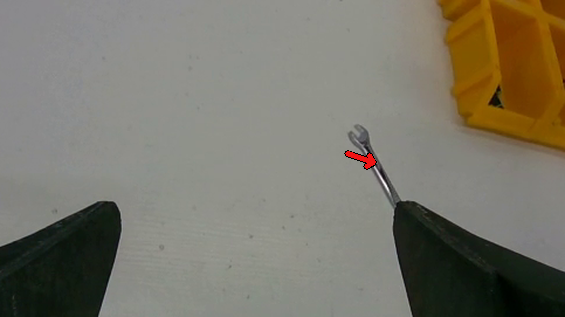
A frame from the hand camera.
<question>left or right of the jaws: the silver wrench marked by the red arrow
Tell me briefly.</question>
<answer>From what I can see, right.</answer>
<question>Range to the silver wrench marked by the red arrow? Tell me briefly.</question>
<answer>The camera is 526 mm from the silver wrench marked by the red arrow.</answer>
